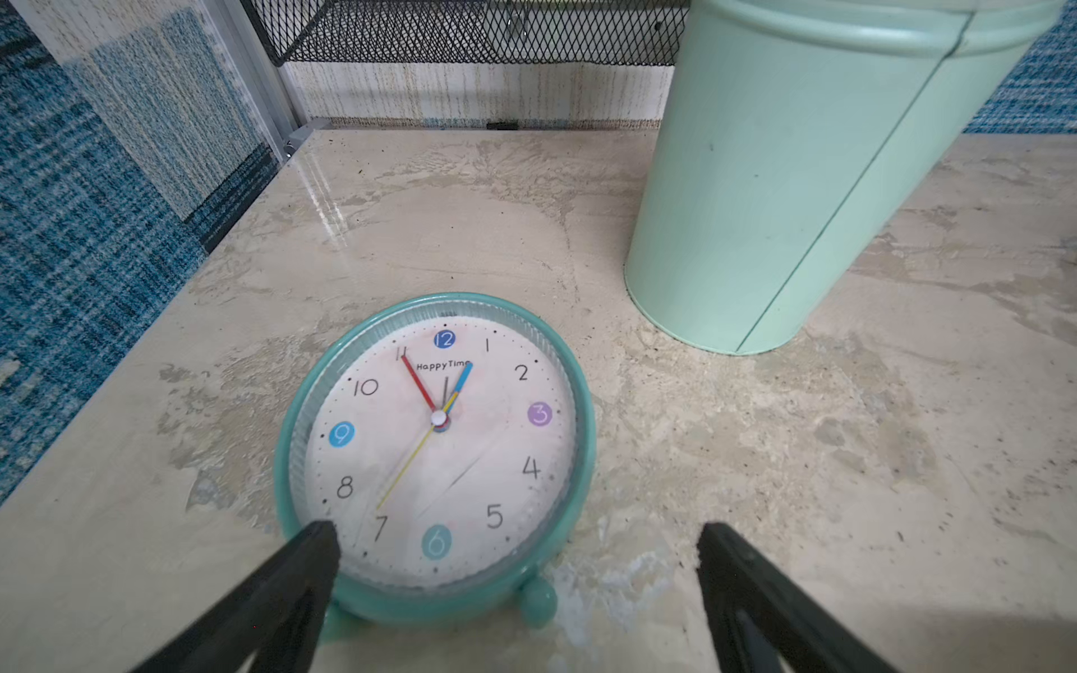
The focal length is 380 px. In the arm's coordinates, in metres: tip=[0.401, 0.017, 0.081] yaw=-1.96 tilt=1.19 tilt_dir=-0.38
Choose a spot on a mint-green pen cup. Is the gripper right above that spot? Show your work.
Mint-green pen cup: at (824, 96)
Going straight down, the gripper lands at: (524, 561)
Gap right in the picture ≈ 0.092 m
Gap up in the picture ≈ 0.095 m
Picture right, in the arm's axes = (cos(yaw), sin(yaw)) = (cos(-1.96), sin(-1.96)) = (-0.379, -0.925)
Picture up, in the arm's axes = (-sin(yaw), cos(yaw)) = (0.925, -0.379)
Move = gap right × picture right + gap up × picture up = 0.092 × (-0.379, -0.925) + 0.095 × (0.925, -0.379) = (0.053, -0.121) m
Goal = tip + move = (0.401, 0.017) + (0.053, -0.121) = (0.454, -0.104) m
Length of the move = √(0.053² + (-0.121)²) = 0.132 m
Lined up (within 0.02 m)? 0.132 ≥ 0.02, so no
